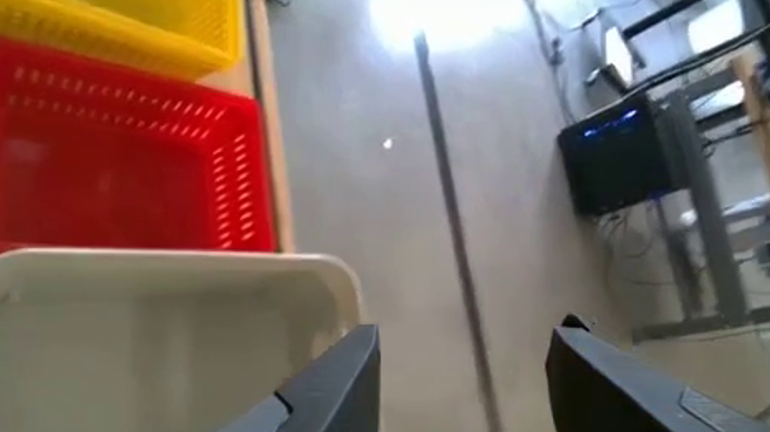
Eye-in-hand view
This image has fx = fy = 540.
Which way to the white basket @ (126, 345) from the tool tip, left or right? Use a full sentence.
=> Relative to the end effector, the white basket @ (126, 345) falls on the left.
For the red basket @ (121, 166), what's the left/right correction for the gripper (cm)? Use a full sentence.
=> The left/right displacement of the red basket @ (121, 166) relative to the tool tip is 22.5 cm left.
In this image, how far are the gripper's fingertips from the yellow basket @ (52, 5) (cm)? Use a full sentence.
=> The separation between the fingertips and the yellow basket @ (52, 5) measures 35.2 cm.
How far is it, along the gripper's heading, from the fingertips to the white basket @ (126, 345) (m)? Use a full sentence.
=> The along-axis distance from the fingertips to the white basket @ (126, 345) works out to 0.198 m.
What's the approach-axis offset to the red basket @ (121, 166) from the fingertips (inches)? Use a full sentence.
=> Looking down the gripper's axis, the fingertips are behind the red basket @ (121, 166) by 11.4 in.
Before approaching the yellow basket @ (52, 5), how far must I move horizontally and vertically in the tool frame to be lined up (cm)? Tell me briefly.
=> The gripper should go 22.9 cm left and 8.3 cm up.
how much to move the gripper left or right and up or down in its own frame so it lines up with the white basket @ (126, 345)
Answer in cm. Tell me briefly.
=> You'd move 19.3 cm left and 11.6 cm down.
